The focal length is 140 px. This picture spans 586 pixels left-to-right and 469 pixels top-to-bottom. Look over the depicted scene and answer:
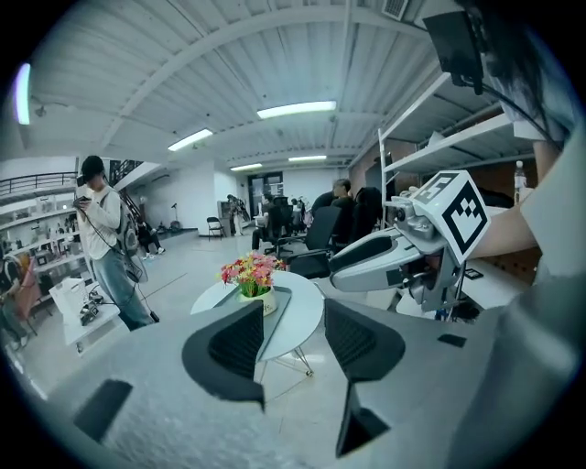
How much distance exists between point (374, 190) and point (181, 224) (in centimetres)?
624.3

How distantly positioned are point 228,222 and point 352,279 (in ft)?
16.048

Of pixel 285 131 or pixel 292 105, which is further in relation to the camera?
pixel 285 131

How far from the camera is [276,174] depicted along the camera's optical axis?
4648 millimetres

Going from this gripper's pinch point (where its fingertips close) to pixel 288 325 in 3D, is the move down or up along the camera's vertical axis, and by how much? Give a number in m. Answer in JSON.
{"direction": "down", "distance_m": 0.221}

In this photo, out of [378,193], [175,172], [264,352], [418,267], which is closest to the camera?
[418,267]

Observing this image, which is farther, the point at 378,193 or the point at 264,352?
the point at 378,193

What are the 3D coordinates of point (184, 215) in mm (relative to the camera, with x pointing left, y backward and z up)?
(4218, -4526, 669)

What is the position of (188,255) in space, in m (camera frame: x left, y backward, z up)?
(2.515, -2.818, -0.529)

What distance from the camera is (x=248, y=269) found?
387 millimetres

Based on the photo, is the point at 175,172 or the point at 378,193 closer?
the point at 378,193

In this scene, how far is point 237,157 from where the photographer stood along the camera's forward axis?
4.349 metres

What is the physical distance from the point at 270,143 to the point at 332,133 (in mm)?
1785

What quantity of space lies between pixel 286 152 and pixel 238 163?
1784 mm

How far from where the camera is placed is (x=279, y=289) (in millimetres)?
534

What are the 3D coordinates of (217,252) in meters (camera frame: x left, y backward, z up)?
(1.825, -3.058, -0.465)

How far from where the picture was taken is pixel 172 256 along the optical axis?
266.4 centimetres

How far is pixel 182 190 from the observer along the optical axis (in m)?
4.315

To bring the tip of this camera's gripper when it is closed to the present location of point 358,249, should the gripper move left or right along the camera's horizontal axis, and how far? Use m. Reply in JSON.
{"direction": "right", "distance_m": 0.086}

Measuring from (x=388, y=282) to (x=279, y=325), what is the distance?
1.182 ft

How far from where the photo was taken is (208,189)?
423.0 centimetres

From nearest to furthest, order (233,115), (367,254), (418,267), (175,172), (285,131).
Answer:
(418,267)
(367,254)
(233,115)
(285,131)
(175,172)

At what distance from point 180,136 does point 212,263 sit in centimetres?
306.0

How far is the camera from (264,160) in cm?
444.8

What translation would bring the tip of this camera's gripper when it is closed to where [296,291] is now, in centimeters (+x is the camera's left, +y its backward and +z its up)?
(-0.2, -42.6, -18.5)

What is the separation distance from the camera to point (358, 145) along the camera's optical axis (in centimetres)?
376.6

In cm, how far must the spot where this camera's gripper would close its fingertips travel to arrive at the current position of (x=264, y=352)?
30.6
